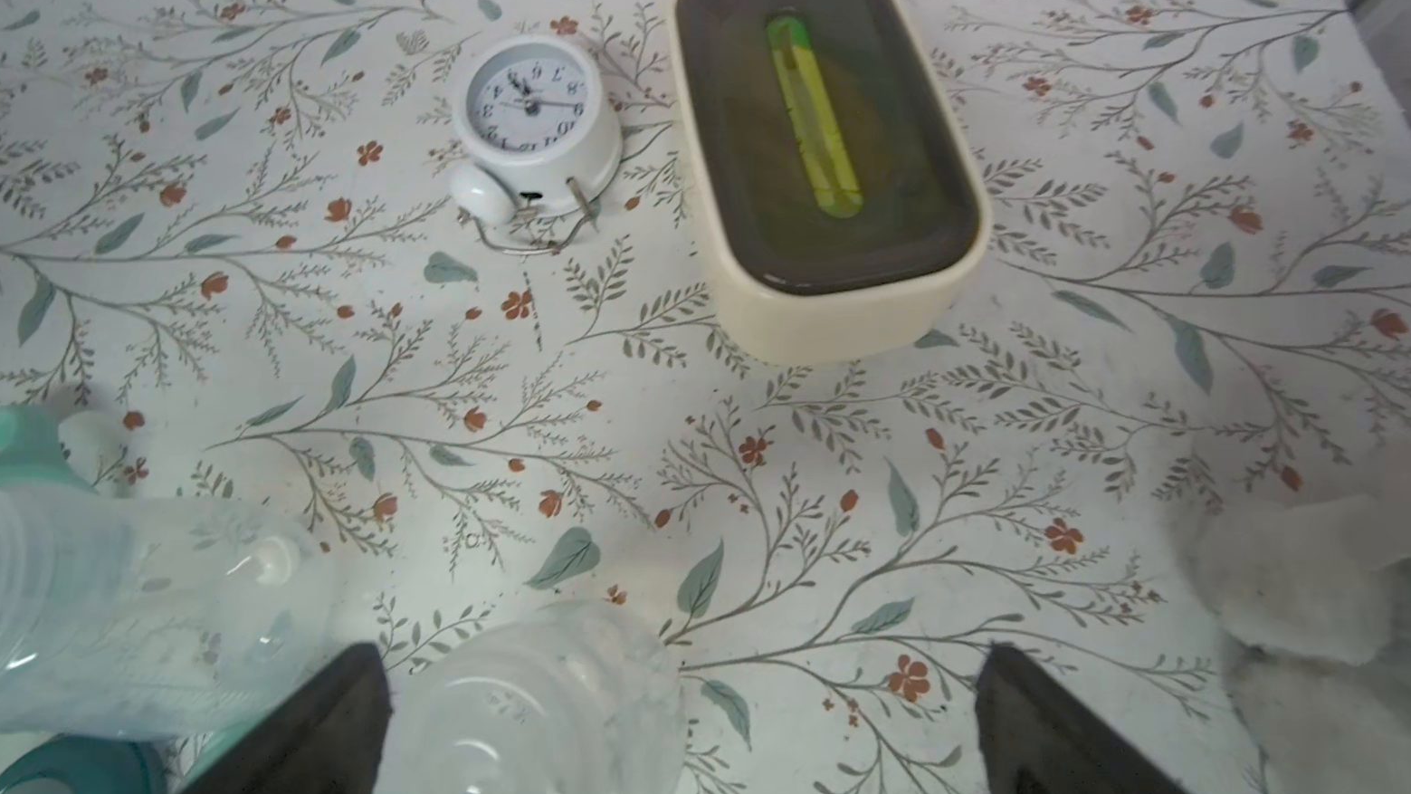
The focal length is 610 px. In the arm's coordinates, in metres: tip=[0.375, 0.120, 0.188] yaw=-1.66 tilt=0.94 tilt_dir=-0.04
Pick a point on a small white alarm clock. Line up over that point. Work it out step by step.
Small white alarm clock: pixel (537, 120)
Where the gripper would land: (716, 679)
Gap right in the picture ~ -0.091 m
Gap up in the picture ~ 0.251 m
Picture right, in the arm's axes = (cos(yaw), sin(yaw)) = (cos(-1.66), sin(-1.66)) = (-0.089, -0.996)
Picture up, in the arm's axes = (-sin(yaw), cos(yaw)) = (0.996, -0.089)
Move = gap right * picture right + gap up * picture up = -0.091 * (-0.089, -0.996) + 0.251 * (0.996, -0.089) = (0.258, 0.068) m
New position = tip + move = (0.375, 0.120) + (0.258, 0.068) = (0.633, 0.188) m
Distance to move = sqrt(0.258**2 + 0.068**2) = 0.267 m
Lined up to begin with (within 0.02 m)? 0.267 >= 0.02, so no
